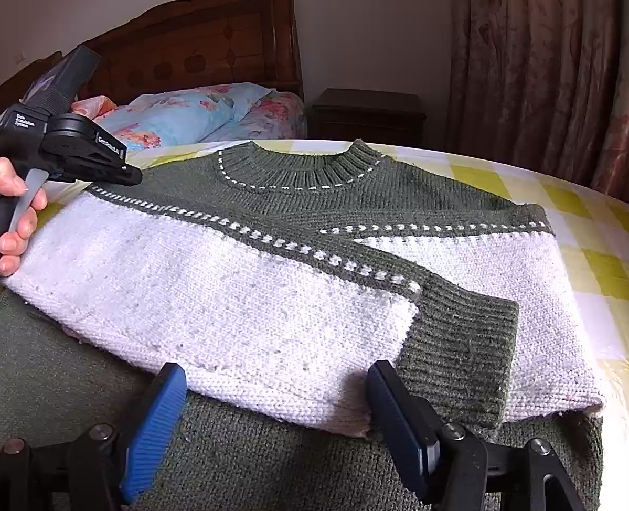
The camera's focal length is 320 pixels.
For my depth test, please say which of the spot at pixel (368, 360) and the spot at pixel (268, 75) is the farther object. The spot at pixel (268, 75) is the farther one.
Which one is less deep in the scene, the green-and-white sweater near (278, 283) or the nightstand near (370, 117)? That's the green-and-white sweater.
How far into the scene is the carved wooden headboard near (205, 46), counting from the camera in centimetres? 130cm from the camera.
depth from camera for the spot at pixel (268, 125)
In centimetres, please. It's 107cm away.
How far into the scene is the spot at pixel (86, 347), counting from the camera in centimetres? The camera is 15cm from the spot at pixel (86, 347).
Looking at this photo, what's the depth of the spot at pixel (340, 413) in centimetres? The spot at pixel (340, 413) sits about 11cm away.
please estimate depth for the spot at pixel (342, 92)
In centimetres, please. 141cm or so.
